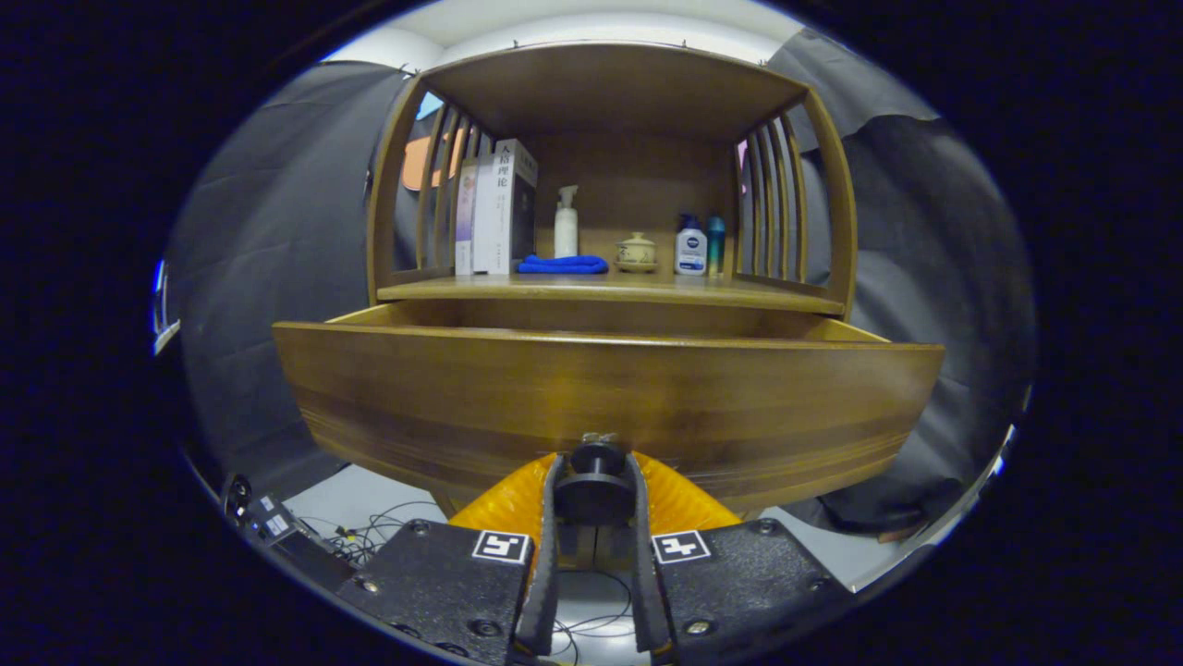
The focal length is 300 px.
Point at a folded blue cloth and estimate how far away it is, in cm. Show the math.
Pixel: (562, 265)
Opposite edges: (518, 264), (608, 265)
Span in pixels = √((608 − 518)² + (265 − 264)²) = 90 px
Real span ≈ 14.7 cm
Distance from the camera = focal length × real span / span in pixels = 300 × 14.7 / 90 = 49.0 cm
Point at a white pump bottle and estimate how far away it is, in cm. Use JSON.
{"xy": [566, 225], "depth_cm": 54.4}
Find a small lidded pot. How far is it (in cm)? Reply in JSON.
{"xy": [636, 252], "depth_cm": 53.3}
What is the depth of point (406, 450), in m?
0.162
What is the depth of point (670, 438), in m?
0.150
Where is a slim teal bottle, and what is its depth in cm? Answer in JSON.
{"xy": [715, 244], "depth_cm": 57.3}
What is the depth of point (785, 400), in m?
0.144
